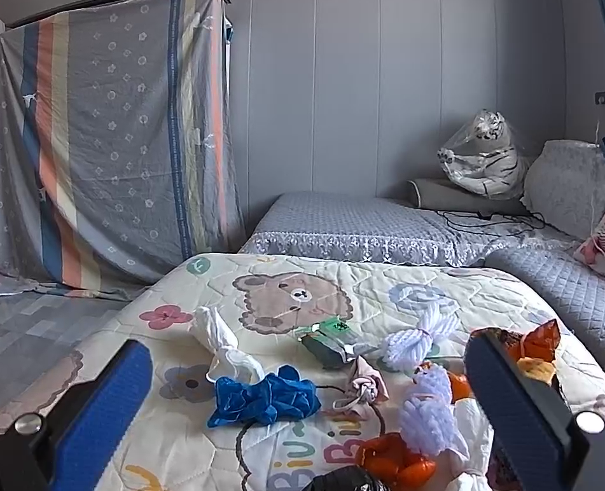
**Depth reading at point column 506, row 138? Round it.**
2.0m

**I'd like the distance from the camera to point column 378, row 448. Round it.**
0.3m

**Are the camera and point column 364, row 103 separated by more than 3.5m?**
no

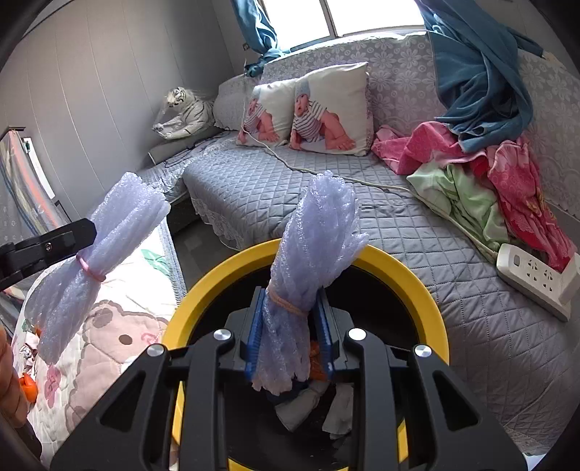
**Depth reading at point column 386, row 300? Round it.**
0.2m

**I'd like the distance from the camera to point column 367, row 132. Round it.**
0.7m

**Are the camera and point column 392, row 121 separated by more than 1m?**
no

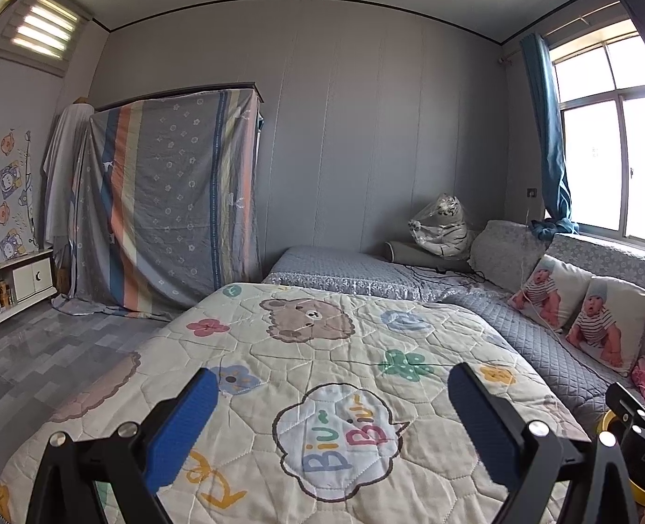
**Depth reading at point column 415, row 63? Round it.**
2.1m

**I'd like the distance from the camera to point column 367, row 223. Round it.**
2.4m

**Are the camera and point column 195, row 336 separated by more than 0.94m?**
no

